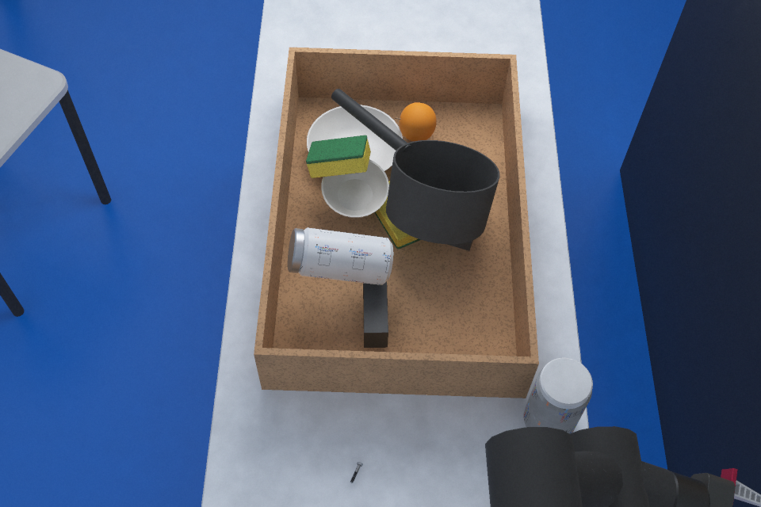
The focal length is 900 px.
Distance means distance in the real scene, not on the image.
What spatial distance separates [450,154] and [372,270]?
272 millimetres

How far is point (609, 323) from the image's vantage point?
88.77 inches

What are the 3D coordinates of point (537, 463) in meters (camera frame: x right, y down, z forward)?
(0.147, 0.197, 0.846)

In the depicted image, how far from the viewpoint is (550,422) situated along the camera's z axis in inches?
49.62

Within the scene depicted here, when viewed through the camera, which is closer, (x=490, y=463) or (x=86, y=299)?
(x=490, y=463)

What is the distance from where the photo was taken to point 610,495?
950 mm

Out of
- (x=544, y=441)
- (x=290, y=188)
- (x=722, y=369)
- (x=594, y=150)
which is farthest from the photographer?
(x=594, y=150)

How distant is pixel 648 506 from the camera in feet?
3.224

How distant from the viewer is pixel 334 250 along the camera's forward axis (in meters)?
1.333

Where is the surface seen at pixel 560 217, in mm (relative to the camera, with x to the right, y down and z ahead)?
(309, -62, 1545)

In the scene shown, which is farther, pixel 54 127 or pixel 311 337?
pixel 54 127

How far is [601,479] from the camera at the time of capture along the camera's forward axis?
931 millimetres

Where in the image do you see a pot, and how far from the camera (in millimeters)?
(438, 171), 1513 millimeters

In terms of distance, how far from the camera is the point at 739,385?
1.665 metres

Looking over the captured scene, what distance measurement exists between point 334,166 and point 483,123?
34.3 centimetres

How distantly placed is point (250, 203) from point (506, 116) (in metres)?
0.478

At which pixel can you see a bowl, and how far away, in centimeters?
(357, 192), 152.0 centimeters

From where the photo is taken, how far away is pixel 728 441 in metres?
1.706

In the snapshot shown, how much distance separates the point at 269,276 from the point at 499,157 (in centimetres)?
51.2
